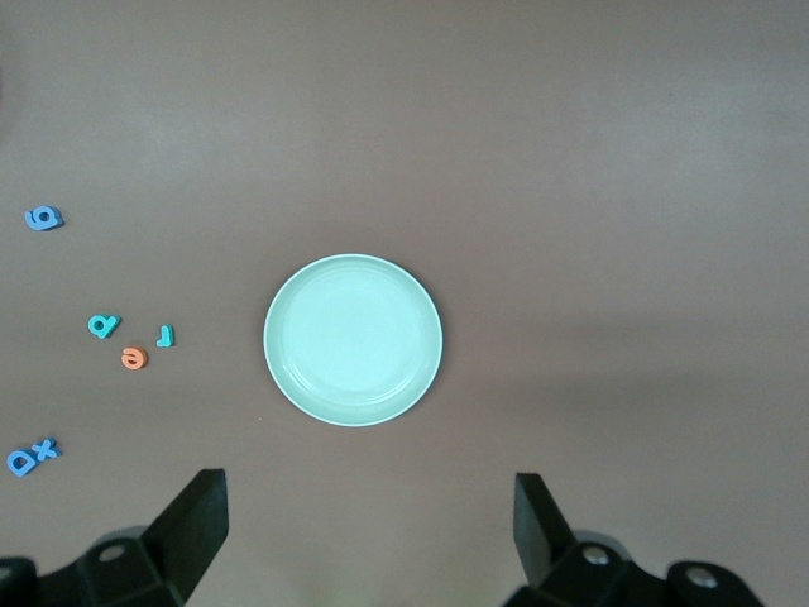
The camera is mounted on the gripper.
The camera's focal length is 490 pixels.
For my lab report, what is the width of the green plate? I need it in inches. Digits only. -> 7.8
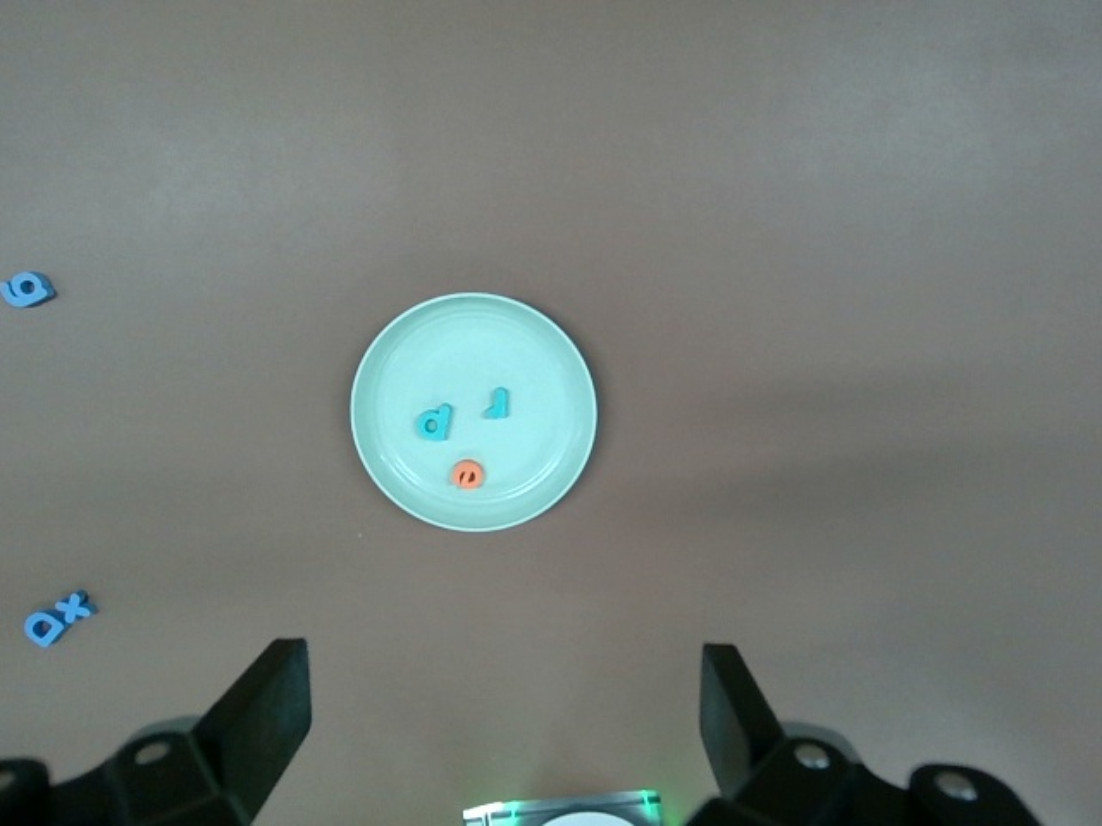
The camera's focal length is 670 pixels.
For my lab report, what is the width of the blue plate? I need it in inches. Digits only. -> 7.8
